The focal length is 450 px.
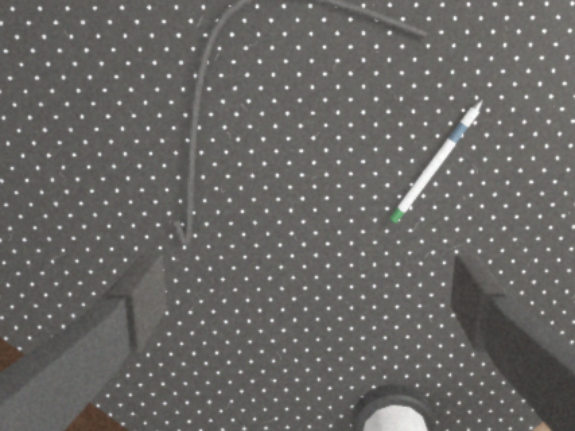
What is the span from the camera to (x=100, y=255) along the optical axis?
1.561ft

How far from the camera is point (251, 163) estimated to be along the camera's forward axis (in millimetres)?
437

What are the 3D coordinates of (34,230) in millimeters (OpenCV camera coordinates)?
(-245, 13, 472)

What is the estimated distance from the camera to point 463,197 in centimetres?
43.4

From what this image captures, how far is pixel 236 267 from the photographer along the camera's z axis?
47.1 centimetres

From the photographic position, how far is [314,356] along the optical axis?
0.497 meters

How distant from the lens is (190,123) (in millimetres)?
429

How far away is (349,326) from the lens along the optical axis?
1.588 ft

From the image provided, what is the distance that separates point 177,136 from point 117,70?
0.078m

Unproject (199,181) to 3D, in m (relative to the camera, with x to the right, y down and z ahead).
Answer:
(-0.083, -0.034, 0.446)

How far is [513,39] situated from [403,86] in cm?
10.9

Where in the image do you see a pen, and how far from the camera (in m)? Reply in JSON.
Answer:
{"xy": [435, 162], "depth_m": 0.417}

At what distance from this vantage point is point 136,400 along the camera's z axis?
525 millimetres
